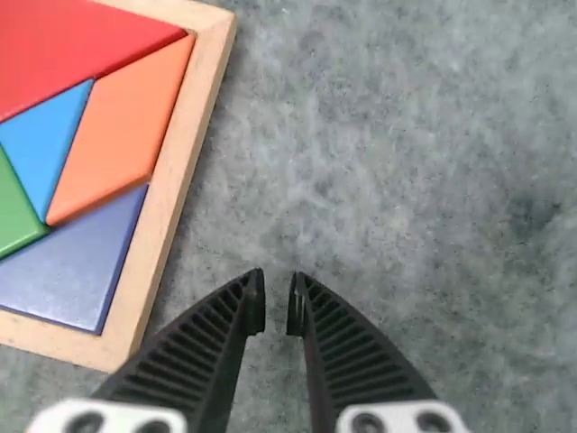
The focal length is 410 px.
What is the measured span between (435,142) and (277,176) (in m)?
0.06

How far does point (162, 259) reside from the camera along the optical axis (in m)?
0.13

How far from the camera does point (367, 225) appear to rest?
5.28 inches

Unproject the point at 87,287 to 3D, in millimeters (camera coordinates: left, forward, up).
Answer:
(63, 122, -21)

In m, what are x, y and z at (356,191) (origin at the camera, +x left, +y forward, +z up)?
(-0.020, 0.135, 0.008)

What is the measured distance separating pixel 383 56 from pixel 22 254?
130mm

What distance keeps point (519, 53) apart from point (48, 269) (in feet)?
0.56

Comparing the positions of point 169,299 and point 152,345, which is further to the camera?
point 169,299

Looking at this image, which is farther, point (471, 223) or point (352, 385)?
point (471, 223)

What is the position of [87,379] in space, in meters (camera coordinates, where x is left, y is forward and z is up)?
(0.065, 0.126, -0.050)

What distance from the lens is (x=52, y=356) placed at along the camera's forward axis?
0.12 metres

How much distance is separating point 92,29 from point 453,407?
0.542 feet

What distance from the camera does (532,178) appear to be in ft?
0.46

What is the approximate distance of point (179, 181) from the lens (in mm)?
125

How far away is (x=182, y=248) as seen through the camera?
130 millimetres

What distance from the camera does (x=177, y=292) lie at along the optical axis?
129 millimetres

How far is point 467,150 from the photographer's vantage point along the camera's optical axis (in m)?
0.14

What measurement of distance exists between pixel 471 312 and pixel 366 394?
0.223 ft

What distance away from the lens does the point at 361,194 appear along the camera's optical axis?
135mm

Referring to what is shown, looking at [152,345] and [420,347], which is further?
[420,347]

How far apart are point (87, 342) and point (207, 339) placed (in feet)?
0.16
